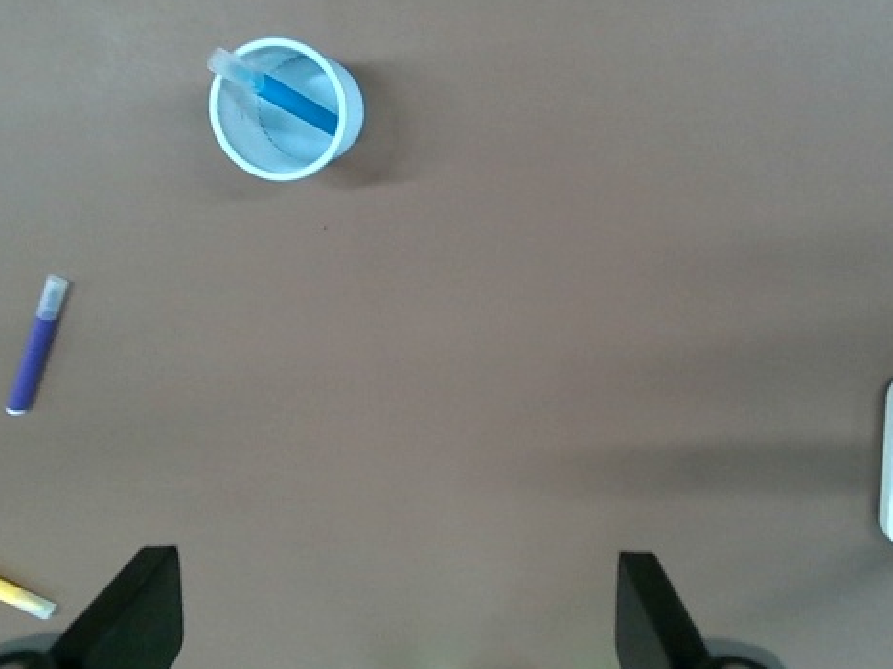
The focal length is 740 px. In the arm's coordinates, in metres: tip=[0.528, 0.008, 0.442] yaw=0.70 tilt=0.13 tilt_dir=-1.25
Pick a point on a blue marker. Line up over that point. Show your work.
Blue marker: at (227, 66)
Spot straight below the gripper: (461, 246)
Gap right in the picture: about -0.143 m
Gap up in the picture: about 0.133 m
Picture right, in the arm's axes = (cos(yaw), sin(yaw)) = (cos(0.70), sin(0.70)) = (0.765, 0.644)
Picture up, in the arm's axes = (-sin(yaw), cos(yaw)) = (-0.644, 0.765)
Move = gap right * picture right + gap up * picture up = -0.143 * (0.765, 0.644) + 0.133 * (-0.644, 0.765) = (-0.195, 0.010) m
Goal = tip + move = (0.528, 0.008) + (-0.195, 0.010) = (0.333, 0.018) m
Distance to move = sqrt((-0.195)^2 + 0.010^2) = 0.195 m
Lined up before moving (within 0.02 m)? 0.195 >= 0.02, so no
